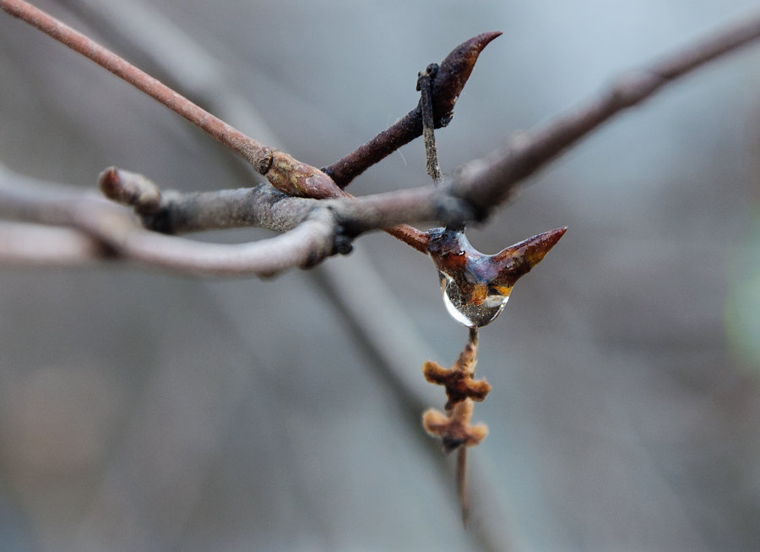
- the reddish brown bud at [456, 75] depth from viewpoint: 6 centimetres
